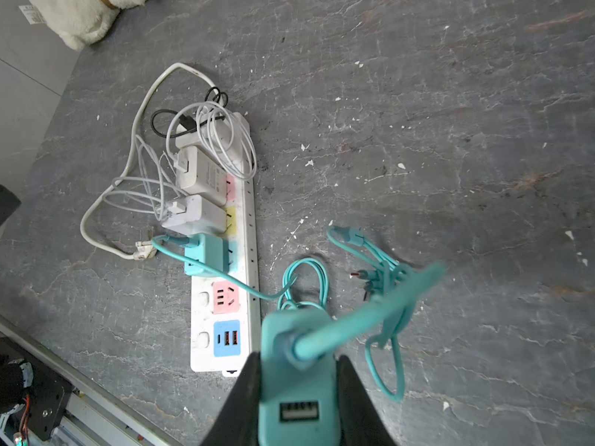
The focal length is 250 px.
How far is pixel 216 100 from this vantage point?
15.27 inches

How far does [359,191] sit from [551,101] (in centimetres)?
20.9

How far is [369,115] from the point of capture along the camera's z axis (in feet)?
1.023

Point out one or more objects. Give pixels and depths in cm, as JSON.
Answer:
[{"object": "white power strip", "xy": [201, 348], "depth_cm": 28.3}, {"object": "blue USB block", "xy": [226, 337], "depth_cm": 27.8}, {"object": "teal plug", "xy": [296, 389], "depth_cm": 8.0}, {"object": "pink socket", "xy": [225, 297], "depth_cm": 28.8}]

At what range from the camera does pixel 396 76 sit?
31.1 cm

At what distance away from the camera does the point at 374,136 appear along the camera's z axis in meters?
0.304

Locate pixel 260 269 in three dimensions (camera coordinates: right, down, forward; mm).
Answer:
(-46, 55, 315)

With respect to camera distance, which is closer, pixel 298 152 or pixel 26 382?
pixel 298 152

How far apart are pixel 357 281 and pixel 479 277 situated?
0.385ft

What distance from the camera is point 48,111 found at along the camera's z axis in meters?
0.602

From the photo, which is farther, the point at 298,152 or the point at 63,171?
the point at 63,171

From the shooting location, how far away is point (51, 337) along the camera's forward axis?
15.98 inches

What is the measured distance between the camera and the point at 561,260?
0.732 feet

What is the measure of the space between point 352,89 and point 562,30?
0.732ft

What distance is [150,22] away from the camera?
0.501 m

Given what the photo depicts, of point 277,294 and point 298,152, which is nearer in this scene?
point 277,294

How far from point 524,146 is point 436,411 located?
260 millimetres

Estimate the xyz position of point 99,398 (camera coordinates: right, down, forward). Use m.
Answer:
(-0.274, 0.228, 0.352)
